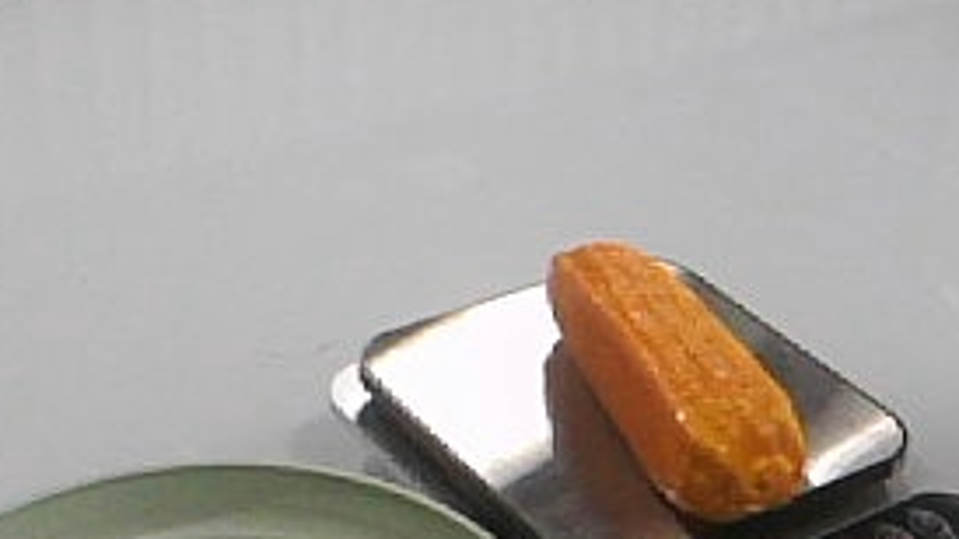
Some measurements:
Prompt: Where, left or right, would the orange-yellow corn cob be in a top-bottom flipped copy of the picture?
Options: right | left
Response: right

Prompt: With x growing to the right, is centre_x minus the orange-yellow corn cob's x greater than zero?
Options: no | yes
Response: no

